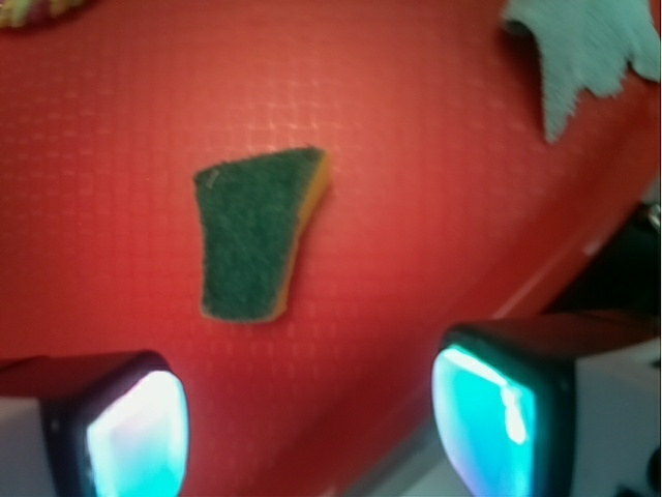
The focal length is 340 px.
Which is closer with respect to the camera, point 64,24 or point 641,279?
point 641,279

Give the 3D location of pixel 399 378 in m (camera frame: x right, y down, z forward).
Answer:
(0.032, 0.047, 0.127)

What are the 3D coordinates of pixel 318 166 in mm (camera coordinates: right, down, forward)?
(1, -26, 100)

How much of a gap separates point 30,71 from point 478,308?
212mm

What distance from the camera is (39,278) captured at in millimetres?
141

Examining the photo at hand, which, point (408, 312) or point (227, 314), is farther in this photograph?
point (408, 312)

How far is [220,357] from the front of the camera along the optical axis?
137 millimetres

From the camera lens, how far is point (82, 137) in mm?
137

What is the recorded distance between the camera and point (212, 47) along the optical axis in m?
0.133

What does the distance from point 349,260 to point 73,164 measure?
0.400 ft

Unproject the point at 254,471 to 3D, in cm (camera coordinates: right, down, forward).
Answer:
(-2.5, 9.0, 13.7)

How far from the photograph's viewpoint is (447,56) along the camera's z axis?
0.418 ft

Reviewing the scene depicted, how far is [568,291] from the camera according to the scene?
0.113 m

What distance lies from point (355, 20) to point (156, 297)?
0.136 m

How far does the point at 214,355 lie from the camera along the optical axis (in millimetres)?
137

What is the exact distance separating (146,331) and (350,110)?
121 millimetres

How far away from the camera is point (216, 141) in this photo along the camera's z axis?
134 millimetres

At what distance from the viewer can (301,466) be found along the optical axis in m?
0.129

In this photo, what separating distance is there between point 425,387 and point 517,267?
55mm

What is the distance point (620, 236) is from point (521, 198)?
3.6 cm

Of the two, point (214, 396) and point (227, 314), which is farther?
point (214, 396)
